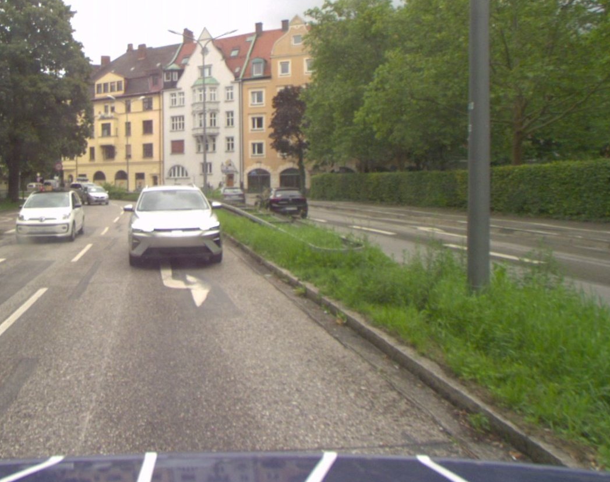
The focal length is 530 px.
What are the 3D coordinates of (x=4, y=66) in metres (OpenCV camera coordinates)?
(-17.75, -10.32, 27.55)

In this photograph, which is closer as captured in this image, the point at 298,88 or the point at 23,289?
the point at 23,289

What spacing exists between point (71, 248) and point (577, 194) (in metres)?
15.9

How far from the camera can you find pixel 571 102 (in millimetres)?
27940

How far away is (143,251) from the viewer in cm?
912

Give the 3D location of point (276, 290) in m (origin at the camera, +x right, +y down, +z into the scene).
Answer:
(-0.52, 0.75, 8.37)

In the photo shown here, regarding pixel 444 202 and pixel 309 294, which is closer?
pixel 309 294

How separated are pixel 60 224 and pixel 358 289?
949 centimetres

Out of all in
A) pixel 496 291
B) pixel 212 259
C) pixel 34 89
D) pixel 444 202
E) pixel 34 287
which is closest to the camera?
pixel 496 291

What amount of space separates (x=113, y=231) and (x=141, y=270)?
8.82 m

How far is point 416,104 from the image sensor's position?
82.7ft

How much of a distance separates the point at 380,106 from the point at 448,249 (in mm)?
13857

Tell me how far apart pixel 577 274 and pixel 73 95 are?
35.6 m

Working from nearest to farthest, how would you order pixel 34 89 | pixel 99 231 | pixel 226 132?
1. pixel 99 231
2. pixel 34 89
3. pixel 226 132

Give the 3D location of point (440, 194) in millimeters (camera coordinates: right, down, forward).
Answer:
(5832, -2273, 27642)

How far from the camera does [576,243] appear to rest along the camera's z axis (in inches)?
597

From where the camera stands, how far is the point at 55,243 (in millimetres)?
14084

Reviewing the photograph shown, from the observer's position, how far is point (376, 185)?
112ft

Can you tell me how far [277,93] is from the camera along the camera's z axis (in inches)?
2827

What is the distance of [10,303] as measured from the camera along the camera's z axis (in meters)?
6.98

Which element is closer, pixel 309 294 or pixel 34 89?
pixel 309 294

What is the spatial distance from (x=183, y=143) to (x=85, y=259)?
67.9 m

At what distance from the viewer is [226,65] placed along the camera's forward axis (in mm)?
72767
